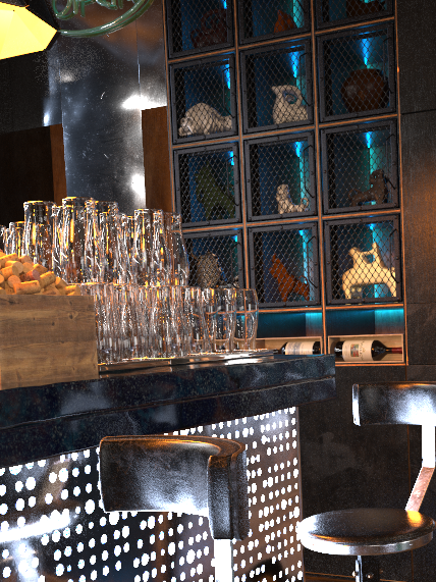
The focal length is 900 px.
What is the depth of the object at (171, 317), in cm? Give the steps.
Endpoints: (164, 286), (172, 357)
True size ≈ 19.4 cm
Apparent size = √((172 − 164)² + (357 − 286)²) = 71 px
Depth = focal length × true size / apparent size = 900 × 19.4 / 71 = 245.9 cm
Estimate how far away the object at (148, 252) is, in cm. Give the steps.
Endpoints: (150, 209), (151, 285)
True size ≈ 20.9 cm
Apparent size = √((151 − 150)² + (285 − 209)²) = 76 px
Depth = focal length × true size / apparent size = 900 × 20.9 / 76 = 247.5 cm
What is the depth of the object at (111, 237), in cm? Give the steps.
Endpoints: (111, 201), (115, 283)
True size ≈ 20.8 cm
Apparent size = √((115 − 111)² + (283 − 201)²) = 82 px
Depth = focal length × true size / apparent size = 900 × 20.8 / 82 = 228.3 cm
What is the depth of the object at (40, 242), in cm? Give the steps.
Endpoints: (51, 201), (56, 274)
True size ≈ 18.3 cm
Apparent size = √((56 − 51)² + (274 − 201)²) = 73 px
Depth = focal length × true size / apparent size = 900 × 18.3 / 73 = 225.6 cm
